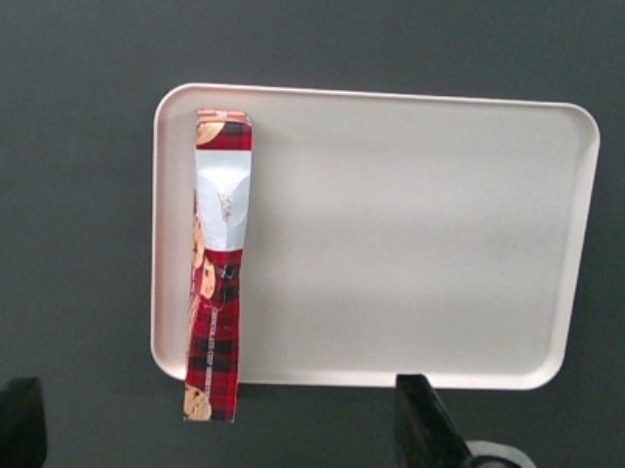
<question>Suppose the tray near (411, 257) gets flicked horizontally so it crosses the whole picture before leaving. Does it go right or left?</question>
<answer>Left.</answer>
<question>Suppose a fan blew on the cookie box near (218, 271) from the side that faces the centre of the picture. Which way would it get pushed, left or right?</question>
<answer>Left.</answer>
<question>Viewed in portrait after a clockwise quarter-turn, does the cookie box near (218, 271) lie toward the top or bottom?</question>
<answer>Top.</answer>
